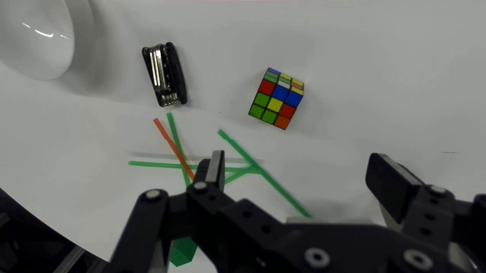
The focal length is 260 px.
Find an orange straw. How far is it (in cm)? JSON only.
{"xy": [172, 145], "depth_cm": 43.9}
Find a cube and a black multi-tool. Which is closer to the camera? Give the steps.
Cube: at (275, 100), depth ≈ 32.3 cm
Black multi-tool: at (165, 74), depth ≈ 36.6 cm
Comparison: 32.3 < 36.6
Closer: cube
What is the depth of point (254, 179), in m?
0.454
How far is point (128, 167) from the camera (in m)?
0.507
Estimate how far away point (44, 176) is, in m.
0.575
